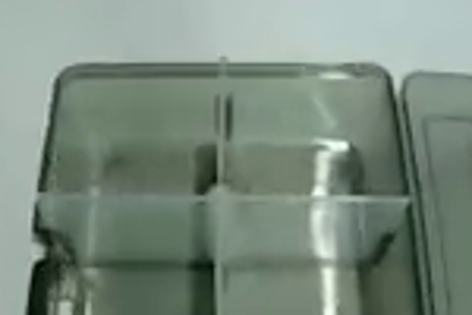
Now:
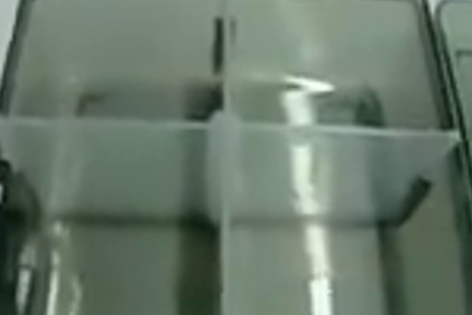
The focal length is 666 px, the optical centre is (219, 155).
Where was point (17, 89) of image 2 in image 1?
[54, 159]
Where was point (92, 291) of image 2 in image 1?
out of view
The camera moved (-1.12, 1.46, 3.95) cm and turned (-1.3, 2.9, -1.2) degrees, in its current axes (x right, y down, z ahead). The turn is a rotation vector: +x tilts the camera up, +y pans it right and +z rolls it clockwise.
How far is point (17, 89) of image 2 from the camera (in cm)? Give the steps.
In image 1: (54, 159)
Lens distortion: too large to triangulate
Depth ≈ 17.0 cm
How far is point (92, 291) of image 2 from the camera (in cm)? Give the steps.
In image 1: out of view, so can't triangulate
Depth ≈ 18.5 cm
